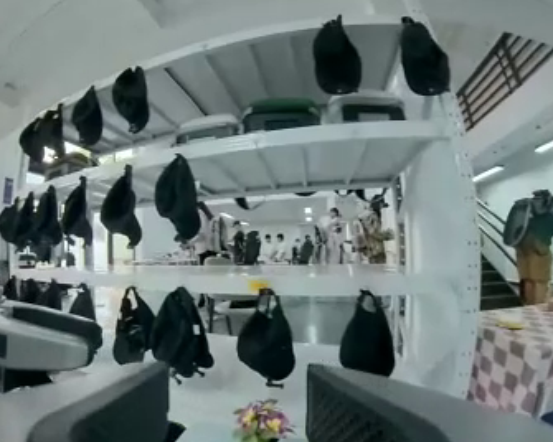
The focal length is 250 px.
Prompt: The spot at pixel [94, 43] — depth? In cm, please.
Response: Seen from the camera, the spot at pixel [94, 43] lies at a depth of 155.0 cm.

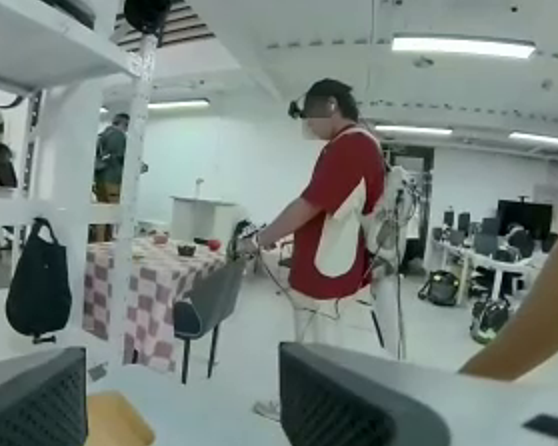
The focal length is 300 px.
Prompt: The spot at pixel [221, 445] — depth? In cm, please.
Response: Seen from the camera, the spot at pixel [221, 445] lies at a depth of 47.6 cm.

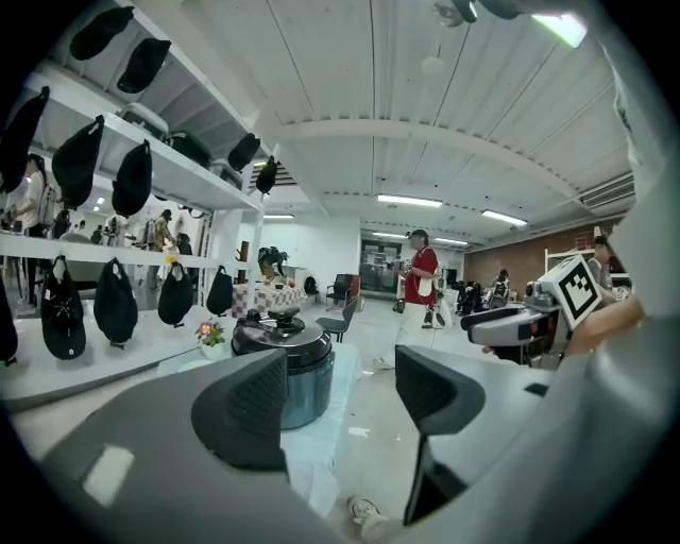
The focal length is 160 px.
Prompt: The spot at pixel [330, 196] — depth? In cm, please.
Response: Seen from the camera, the spot at pixel [330, 196] lies at a depth of 375.7 cm.

